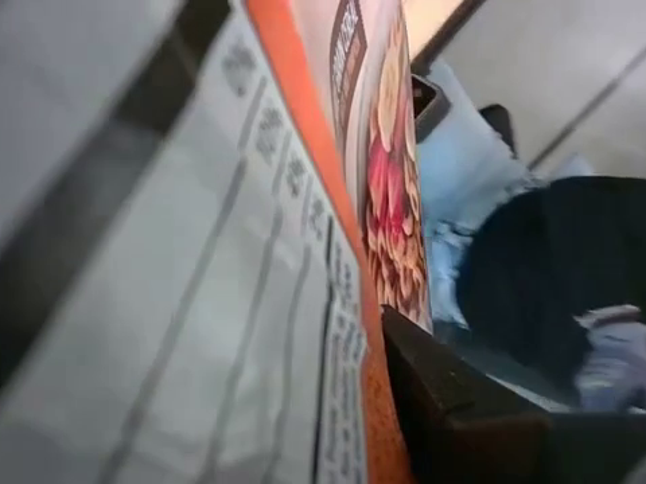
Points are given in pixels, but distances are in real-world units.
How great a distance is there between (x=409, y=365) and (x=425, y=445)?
1.3cm

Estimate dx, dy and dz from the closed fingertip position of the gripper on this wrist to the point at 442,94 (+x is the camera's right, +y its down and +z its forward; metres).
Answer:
(0.089, -0.145, 0.258)

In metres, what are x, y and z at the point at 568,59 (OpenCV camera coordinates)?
(1.026, -0.763, 1.802)

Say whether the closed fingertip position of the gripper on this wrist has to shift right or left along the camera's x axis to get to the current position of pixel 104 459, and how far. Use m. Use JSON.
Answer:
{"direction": "left", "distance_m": 0.030}

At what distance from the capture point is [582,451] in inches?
1.38

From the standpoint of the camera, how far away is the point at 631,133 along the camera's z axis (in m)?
2.428

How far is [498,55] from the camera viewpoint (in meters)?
1.609

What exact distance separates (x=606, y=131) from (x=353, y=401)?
2746 mm

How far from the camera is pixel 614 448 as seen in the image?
0.035 meters

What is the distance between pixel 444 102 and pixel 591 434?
372 millimetres

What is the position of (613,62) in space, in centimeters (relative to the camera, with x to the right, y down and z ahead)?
(131.9, -81.7, 195.5)

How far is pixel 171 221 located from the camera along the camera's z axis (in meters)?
0.047

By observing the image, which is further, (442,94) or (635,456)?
(442,94)

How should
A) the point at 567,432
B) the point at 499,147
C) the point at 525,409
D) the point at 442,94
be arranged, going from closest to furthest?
the point at 567,432, the point at 525,409, the point at 442,94, the point at 499,147

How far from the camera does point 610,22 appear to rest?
1781 mm

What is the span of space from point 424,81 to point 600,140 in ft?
7.956

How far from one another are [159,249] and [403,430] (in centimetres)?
5.1

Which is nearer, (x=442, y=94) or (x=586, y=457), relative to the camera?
(x=586, y=457)

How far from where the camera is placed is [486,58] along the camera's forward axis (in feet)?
5.215

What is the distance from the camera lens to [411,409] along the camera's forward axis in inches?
2.70

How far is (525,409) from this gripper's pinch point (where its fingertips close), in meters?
0.054

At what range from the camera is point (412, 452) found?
0.069 metres

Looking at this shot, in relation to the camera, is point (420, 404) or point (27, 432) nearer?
point (27, 432)

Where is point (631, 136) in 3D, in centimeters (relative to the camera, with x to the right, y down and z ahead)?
(176.3, -60.3, 245.0)

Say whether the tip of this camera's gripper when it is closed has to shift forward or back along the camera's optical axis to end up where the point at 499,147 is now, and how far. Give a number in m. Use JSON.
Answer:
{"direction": "forward", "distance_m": 0.739}

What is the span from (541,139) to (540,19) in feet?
2.058

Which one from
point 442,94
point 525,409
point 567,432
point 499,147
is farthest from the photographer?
point 499,147
